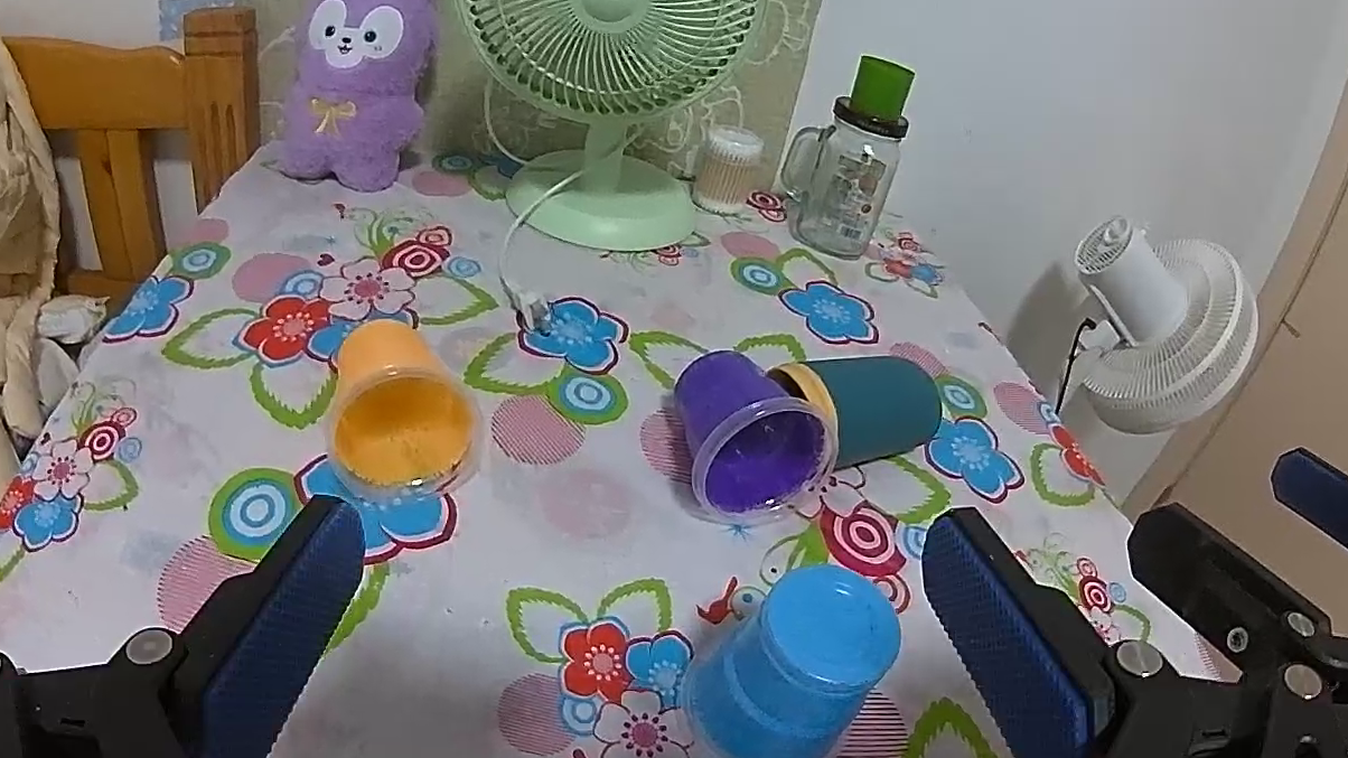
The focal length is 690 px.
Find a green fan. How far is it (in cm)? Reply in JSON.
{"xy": [615, 49], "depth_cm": 44.8}
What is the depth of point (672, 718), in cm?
25.3
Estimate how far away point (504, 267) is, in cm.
52.0
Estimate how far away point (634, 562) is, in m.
0.320
